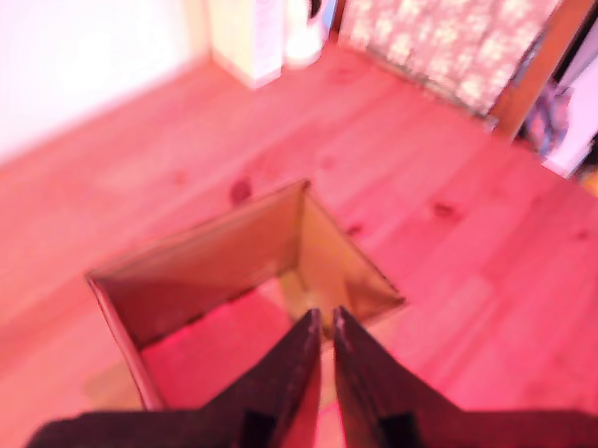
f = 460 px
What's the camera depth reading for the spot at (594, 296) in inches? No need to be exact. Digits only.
19
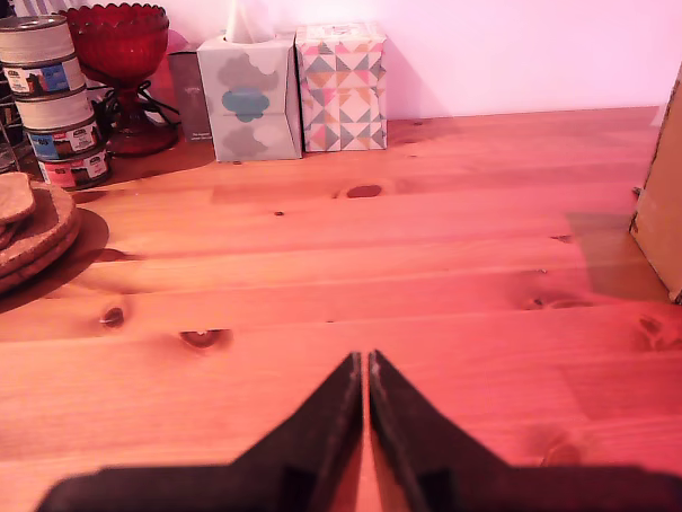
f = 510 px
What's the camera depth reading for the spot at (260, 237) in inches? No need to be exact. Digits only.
19
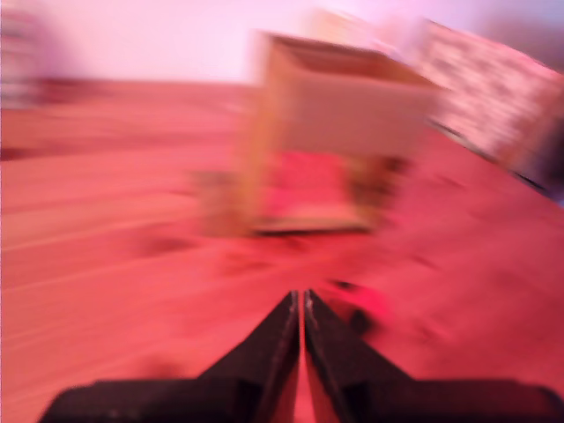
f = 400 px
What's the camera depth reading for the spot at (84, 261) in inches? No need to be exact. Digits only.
14
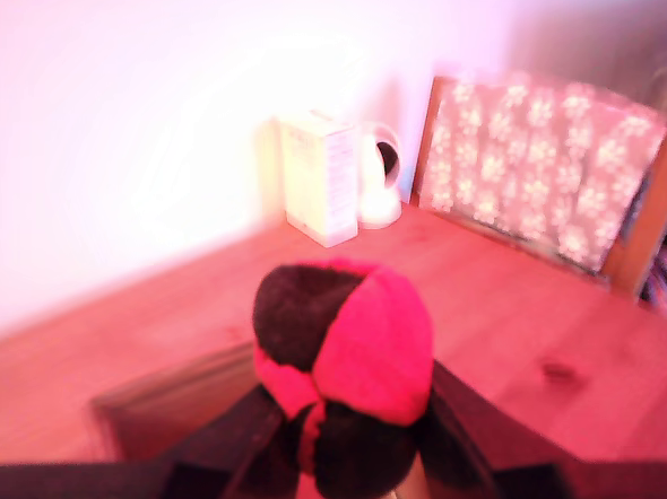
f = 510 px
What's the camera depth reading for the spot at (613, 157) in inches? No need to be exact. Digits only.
24
